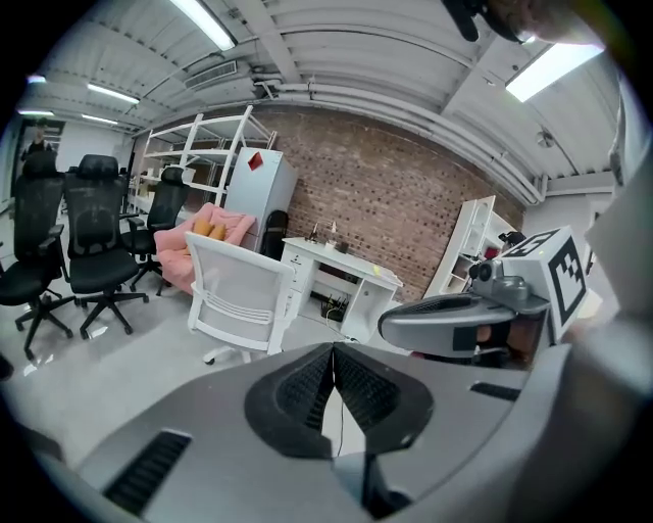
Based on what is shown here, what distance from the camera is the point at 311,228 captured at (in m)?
1.95

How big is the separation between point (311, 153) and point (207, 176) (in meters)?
1.82

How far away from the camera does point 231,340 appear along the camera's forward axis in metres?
0.60

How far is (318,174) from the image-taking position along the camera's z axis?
5.895 ft

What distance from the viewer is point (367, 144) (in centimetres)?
160.8

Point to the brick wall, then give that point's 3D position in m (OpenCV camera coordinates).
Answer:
(408, 200), at (0.972, -0.744, 1.658)

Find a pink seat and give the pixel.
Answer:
[178,268]

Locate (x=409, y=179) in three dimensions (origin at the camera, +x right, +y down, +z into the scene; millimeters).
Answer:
(989, -1008, 1603)

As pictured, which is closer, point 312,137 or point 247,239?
point 247,239

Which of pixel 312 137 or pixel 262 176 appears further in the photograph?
pixel 312 137

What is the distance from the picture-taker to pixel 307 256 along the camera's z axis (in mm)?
1454

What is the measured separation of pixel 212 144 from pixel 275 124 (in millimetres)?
1252

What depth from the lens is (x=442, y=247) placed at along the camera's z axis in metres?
1.68

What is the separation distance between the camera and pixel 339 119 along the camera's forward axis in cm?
159.3

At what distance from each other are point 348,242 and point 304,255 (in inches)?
26.65

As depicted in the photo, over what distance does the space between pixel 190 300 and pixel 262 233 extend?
98.1cm

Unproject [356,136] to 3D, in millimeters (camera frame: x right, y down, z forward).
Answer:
(362, -1596, 1610)

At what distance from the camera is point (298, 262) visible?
148.1cm
